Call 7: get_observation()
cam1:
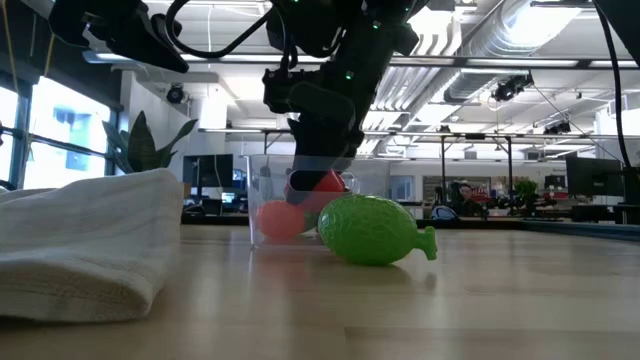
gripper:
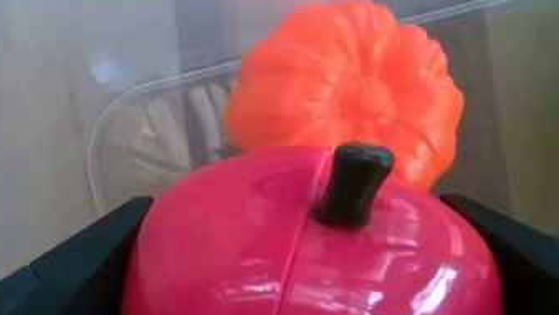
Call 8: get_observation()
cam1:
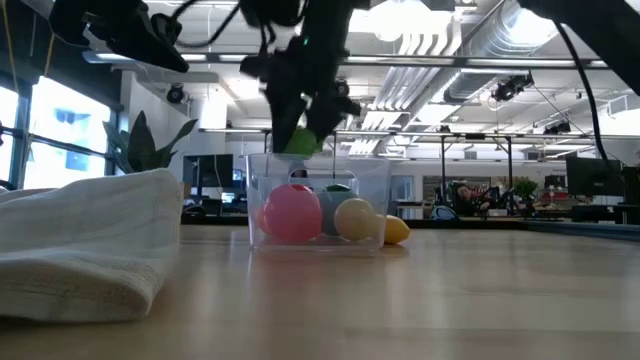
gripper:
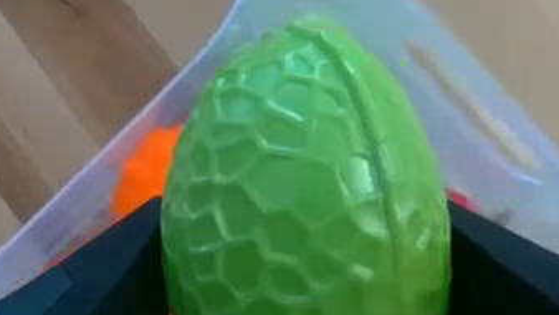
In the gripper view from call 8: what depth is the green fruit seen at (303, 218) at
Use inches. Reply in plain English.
Roughly 2.8 inches.
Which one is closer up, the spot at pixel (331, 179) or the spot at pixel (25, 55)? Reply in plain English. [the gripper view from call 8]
the spot at pixel (331, 179)
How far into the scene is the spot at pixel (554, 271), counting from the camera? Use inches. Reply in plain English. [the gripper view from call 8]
The depth is 2.9 inches.
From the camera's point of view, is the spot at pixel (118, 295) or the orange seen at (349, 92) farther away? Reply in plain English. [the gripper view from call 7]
It would be the orange seen at (349, 92).
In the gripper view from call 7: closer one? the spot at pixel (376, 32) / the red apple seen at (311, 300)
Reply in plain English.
The closer one is the red apple seen at (311, 300).
